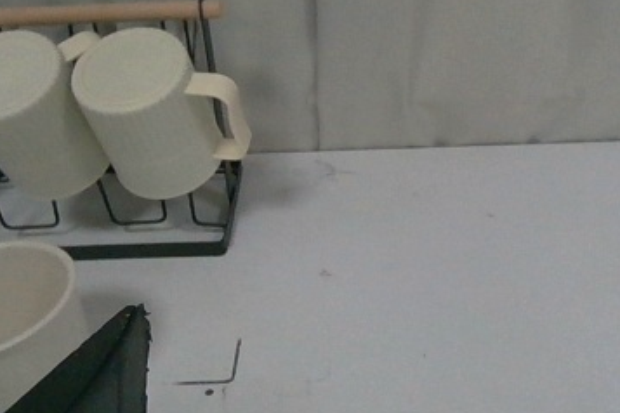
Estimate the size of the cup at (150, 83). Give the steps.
True span ≈ 11.5 cm
Edge pixels: (121, 30), (204, 180)
Span in pixels = √((204 − 121)² + (180 − 30)²) = 171 px
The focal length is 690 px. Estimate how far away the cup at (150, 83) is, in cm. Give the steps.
Depth = focal length × true span / span in pixels = 690 × 11.5 / 171 = 46.4 cm
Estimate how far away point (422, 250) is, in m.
0.525
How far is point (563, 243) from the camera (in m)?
0.531
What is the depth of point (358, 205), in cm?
57.7
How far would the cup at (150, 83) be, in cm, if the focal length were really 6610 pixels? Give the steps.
Depth = focal length × true span / span in pixels = 6610 × 11.5 / 171 = 444.5 cm
